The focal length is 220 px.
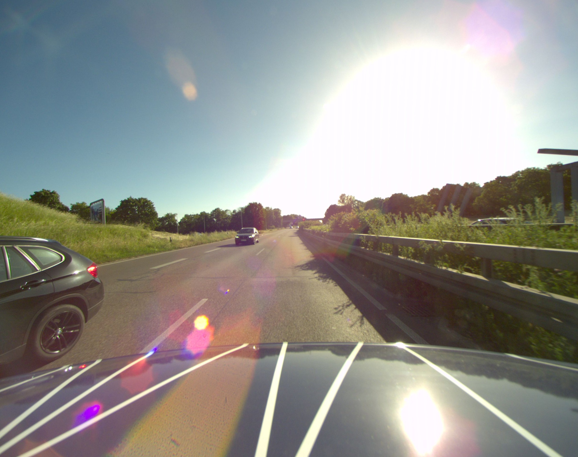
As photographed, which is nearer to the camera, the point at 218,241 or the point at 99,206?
the point at 218,241

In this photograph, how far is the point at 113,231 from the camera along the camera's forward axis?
18381mm

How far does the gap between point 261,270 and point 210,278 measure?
200 centimetres

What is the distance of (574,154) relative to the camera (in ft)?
125

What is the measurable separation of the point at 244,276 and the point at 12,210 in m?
23.6

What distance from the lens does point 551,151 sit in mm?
41479

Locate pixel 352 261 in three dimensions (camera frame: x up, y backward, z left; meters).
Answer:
(-1.27, -8.51, -2.40)

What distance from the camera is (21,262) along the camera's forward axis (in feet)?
8.31

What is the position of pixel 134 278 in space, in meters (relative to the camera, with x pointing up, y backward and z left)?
(-1.76, -7.80, 5.48)

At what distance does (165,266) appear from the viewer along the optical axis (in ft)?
33.1

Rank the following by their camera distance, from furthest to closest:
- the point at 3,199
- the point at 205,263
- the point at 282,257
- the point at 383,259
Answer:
the point at 3,199, the point at 282,257, the point at 205,263, the point at 383,259

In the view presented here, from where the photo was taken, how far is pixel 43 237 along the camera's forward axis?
12.4 meters

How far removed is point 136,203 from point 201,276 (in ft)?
254

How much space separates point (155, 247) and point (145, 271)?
8337 millimetres

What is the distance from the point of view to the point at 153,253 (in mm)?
15119

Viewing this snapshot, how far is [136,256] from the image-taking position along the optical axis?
44.4 ft

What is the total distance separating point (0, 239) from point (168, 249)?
26.5ft

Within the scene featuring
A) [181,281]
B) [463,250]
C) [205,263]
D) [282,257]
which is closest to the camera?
[463,250]

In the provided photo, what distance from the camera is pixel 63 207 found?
2482 inches

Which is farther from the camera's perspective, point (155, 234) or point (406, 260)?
point (155, 234)

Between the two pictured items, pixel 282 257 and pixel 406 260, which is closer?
pixel 406 260

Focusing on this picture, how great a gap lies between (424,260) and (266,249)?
1286 centimetres

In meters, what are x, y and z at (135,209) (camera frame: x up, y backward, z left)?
(6.08, -69.44, 48.49)
